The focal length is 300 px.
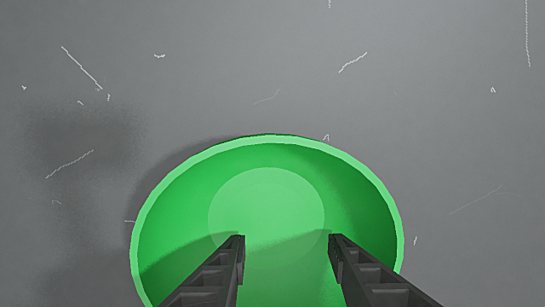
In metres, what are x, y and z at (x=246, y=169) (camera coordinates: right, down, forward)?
(-0.013, 0.008, 0.155)

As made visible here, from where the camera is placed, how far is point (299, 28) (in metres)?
0.139

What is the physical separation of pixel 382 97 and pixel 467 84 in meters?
0.043

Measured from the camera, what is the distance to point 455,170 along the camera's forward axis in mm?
169

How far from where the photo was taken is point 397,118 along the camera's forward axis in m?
0.157

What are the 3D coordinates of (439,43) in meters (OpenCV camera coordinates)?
(0.080, -0.052, 0.146)

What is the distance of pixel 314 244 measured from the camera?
0.174m

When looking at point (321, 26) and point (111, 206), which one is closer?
point (321, 26)

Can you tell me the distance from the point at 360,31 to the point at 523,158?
0.389ft

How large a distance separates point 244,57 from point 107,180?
0.309ft

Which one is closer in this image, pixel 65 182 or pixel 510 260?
pixel 65 182

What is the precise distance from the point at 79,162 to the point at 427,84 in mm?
178

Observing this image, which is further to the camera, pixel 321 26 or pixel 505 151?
pixel 505 151

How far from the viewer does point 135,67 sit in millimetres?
140

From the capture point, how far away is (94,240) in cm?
16.9

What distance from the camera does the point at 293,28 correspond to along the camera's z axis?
0.139m

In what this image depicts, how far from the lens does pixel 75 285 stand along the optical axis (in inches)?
7.00
